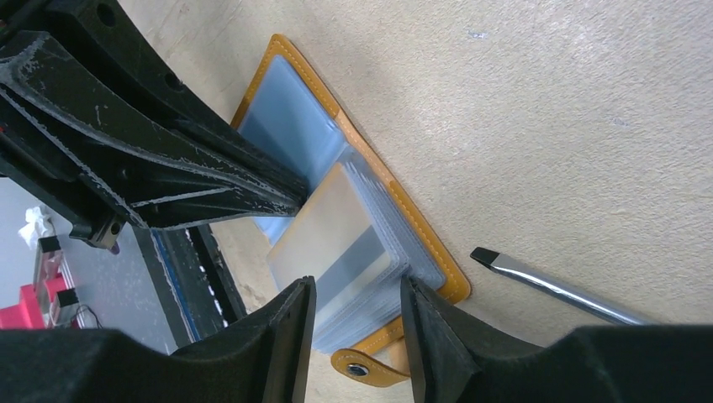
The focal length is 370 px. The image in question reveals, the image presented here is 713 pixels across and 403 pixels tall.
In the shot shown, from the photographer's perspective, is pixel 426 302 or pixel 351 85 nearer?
pixel 426 302

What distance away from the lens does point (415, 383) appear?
0.119 m

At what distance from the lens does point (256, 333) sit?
8.4cm

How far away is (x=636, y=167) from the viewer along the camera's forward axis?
106 mm

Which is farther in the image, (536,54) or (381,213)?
(381,213)

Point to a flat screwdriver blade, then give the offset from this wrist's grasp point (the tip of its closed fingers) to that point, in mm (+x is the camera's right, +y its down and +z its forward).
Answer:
(555, 285), offset (67, 1, -26)

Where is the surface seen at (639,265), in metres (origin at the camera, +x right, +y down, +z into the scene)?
(0.084, 0.018, 0.110)

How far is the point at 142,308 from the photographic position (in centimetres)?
41.4

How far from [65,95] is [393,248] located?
0.127 m

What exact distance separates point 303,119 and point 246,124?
4.8 cm

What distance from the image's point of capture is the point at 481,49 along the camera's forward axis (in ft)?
0.423

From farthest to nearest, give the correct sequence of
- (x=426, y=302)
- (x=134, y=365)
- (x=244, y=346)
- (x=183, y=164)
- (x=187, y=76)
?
(x=187, y=76) → (x=183, y=164) → (x=426, y=302) → (x=244, y=346) → (x=134, y=365)

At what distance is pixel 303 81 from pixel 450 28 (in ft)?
0.255

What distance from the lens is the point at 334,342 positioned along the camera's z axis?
0.617 feet

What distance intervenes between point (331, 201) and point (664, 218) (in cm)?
12.2

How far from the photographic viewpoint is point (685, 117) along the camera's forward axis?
0.319 ft

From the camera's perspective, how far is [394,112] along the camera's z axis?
0.157m

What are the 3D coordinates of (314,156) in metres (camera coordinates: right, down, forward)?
(-0.024, -0.025, 0.183)
